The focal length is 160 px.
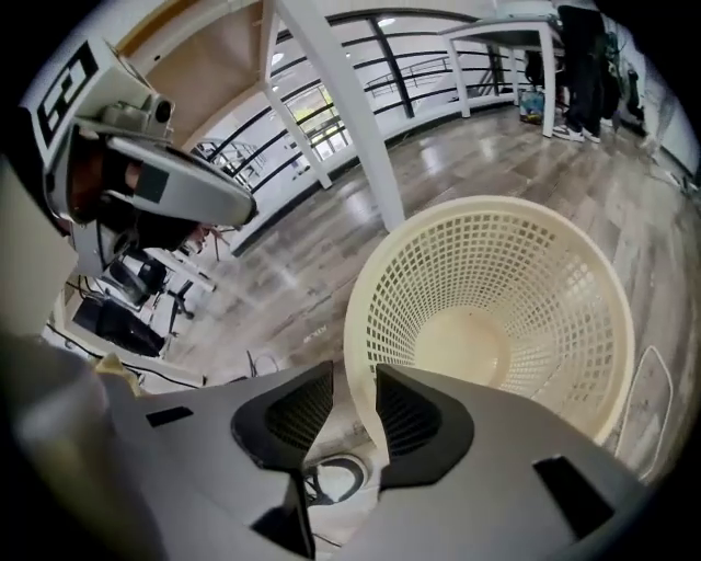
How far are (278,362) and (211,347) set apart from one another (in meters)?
0.571

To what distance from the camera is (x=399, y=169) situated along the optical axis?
2.457 ft

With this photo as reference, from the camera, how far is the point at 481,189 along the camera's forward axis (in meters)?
0.468

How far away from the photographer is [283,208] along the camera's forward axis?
0.986 meters

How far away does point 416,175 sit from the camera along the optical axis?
0.658m

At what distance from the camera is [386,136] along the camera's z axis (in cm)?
92.1

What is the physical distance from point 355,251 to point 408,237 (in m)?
0.402

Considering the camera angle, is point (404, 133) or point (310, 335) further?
point (404, 133)

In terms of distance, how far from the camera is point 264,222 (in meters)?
0.991

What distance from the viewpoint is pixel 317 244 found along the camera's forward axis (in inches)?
27.27

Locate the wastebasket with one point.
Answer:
[493,317]

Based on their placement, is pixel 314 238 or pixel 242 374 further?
pixel 314 238

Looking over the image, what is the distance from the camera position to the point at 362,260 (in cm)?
53.6

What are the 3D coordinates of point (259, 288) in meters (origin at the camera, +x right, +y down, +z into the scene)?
(-0.454, 0.038, 0.728)

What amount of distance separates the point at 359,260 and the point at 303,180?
2.850ft

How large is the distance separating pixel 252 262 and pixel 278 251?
9.37 inches

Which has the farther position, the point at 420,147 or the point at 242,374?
the point at 420,147

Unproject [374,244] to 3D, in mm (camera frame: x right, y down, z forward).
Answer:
(70, -122, 549)
